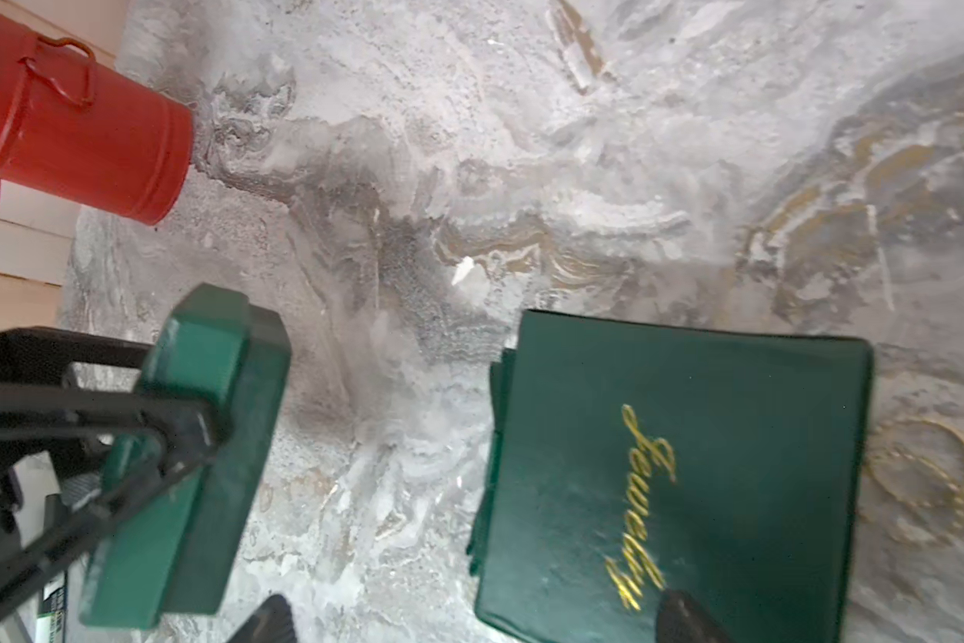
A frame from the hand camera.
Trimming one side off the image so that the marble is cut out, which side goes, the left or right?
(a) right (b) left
(a)
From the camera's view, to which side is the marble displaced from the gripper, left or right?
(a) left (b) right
(b)
